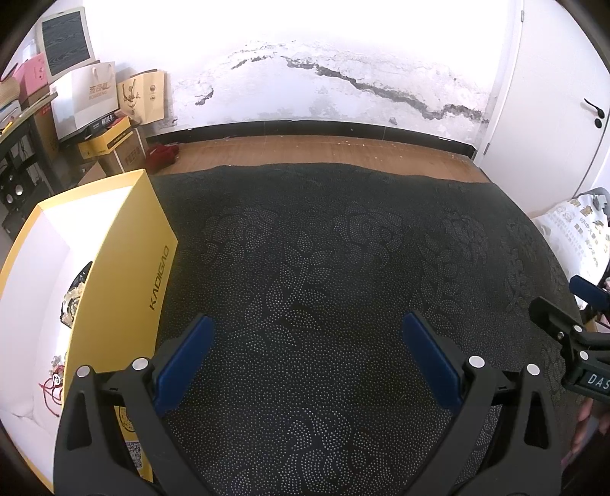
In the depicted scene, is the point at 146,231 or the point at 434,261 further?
the point at 434,261

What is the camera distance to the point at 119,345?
0.12 m

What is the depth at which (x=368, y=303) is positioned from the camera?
220mm

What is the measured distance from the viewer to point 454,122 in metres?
1.26

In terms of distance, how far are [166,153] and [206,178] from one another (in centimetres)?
113.9

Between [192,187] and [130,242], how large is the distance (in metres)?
0.20

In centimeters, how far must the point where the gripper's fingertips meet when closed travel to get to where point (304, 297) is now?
9.3

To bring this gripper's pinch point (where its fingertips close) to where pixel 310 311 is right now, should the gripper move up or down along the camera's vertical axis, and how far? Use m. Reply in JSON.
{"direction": "down", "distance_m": 0.025}

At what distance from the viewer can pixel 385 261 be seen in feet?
0.83

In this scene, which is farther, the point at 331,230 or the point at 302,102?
the point at 302,102

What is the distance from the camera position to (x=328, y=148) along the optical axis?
1.30m

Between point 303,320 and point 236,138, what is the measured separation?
57.98 inches

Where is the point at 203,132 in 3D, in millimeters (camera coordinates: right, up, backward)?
(-686, 770, -1320)

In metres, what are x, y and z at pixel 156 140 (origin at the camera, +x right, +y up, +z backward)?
(-1.067, 0.763, -1.295)

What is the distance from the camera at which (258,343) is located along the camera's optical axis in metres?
0.19

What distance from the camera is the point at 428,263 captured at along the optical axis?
0.25 m

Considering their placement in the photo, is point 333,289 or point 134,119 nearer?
point 333,289

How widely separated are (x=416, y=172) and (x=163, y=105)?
62.87 inches

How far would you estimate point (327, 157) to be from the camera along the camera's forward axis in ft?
4.05

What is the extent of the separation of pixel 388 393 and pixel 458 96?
179.6 cm

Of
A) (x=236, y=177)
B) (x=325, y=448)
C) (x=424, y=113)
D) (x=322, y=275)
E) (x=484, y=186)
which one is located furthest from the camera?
(x=424, y=113)

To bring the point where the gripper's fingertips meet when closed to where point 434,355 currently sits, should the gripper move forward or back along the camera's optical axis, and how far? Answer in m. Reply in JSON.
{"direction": "back", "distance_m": 0.056}

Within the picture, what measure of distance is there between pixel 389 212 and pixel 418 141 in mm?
1491

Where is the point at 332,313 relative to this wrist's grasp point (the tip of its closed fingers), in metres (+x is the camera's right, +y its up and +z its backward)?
(0.025, -0.027, -0.082)

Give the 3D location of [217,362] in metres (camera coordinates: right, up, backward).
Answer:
(-0.078, -0.101, -0.176)

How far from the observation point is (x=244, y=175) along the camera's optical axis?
34.5cm

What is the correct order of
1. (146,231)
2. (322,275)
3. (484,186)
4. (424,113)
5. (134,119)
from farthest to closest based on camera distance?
(424,113) → (134,119) → (484,186) → (322,275) → (146,231)
